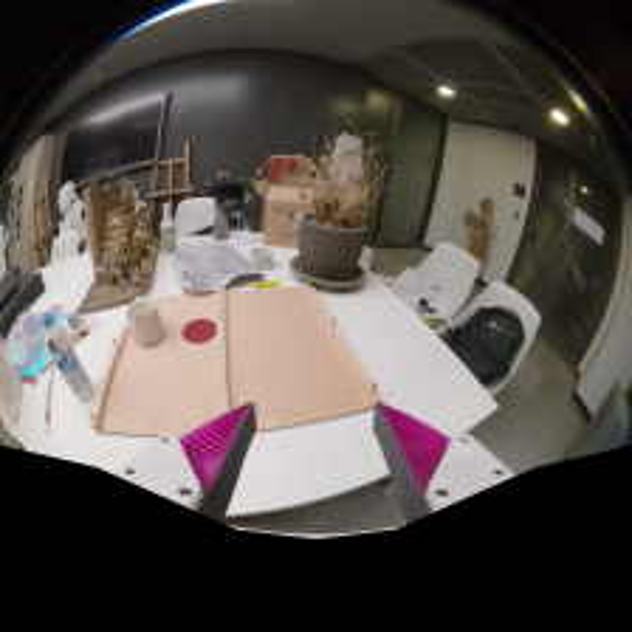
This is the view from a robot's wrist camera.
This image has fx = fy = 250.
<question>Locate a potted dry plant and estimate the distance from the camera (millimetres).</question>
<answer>[334, 244], 724 millimeters</answer>
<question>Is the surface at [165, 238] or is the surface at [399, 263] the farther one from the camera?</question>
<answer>The surface at [399, 263]</answer>
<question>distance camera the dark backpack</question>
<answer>About 899 millimeters</answer>
